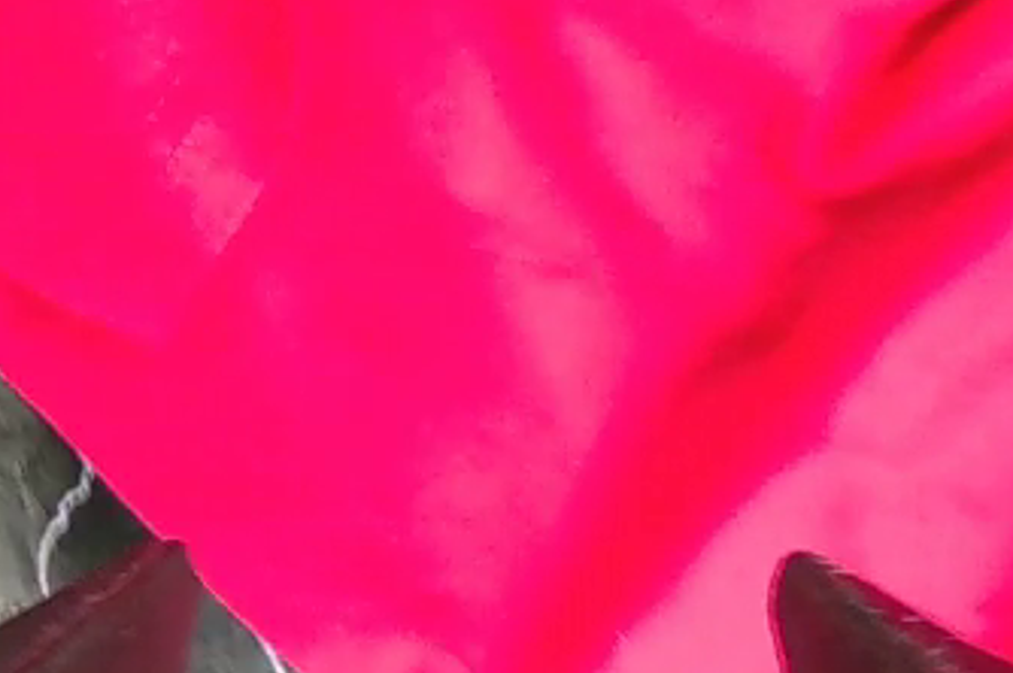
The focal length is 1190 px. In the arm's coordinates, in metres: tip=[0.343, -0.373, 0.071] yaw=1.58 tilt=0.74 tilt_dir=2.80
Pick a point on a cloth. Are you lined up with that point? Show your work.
Cloth: pixel (550, 165)
Where the gripper would land, going straight down: (387, 492)
Offset right in the picture ≈ 0.027 m
Offset up in the picture ≈ 0.055 m
Picture right, in the arm's axes = (cos(yaw), sin(yaw)) = (cos(1.58), sin(1.58)) = (-0.009, 1.000)
Picture up, in the arm's axes = (-sin(yaw), cos(yaw)) = (-1.000, -0.009)
Move = offset right · picture right + offset up · picture up = 0.027 · (-0.009, 1.000) + 0.055 · (-1.000, -0.009) = (-0.055, 0.027) m
Target = tip + move = (0.343, -0.373) + (-0.055, 0.027) = (0.288, -0.346) m
Length of the move = √((-0.055)² + 0.027²) = 0.061 m
Lined up (within 0.02 m)? 0.061 ≥ 0.02, so no
